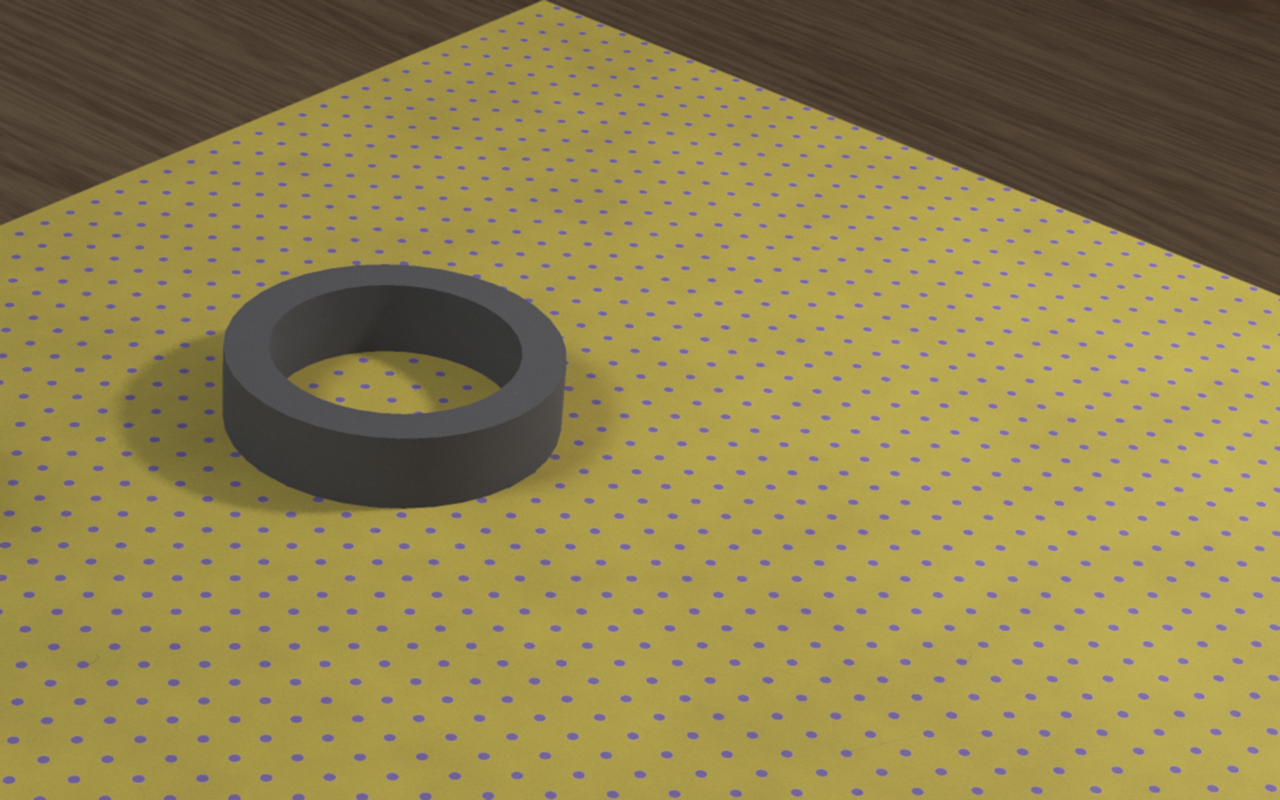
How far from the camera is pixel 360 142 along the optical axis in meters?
1.025

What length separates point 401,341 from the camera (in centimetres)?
90.0

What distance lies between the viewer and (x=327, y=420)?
2.686 ft

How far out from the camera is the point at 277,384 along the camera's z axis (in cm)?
83.3

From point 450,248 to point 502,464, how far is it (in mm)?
149

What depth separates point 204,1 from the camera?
10.058 ft

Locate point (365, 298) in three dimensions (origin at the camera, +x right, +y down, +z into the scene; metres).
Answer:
(-0.085, -0.032, 0.890)

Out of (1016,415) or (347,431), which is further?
(1016,415)

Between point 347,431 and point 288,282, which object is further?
point 288,282

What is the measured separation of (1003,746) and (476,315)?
23.0cm

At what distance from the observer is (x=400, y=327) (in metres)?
0.897

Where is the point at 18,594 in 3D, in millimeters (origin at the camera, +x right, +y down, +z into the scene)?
(-169, 53, 775)

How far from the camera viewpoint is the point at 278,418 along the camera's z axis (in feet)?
2.697

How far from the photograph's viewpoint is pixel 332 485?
82.4 centimetres

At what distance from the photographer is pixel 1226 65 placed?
3150 millimetres

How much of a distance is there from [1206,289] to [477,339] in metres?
0.264

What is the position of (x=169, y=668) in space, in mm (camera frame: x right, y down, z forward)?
(-124, 71, 753)

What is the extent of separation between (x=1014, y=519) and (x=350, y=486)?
0.197 metres

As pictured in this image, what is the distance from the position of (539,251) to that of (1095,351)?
18.9cm

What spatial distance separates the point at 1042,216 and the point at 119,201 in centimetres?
32.4

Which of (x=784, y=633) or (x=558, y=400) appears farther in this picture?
(x=558, y=400)
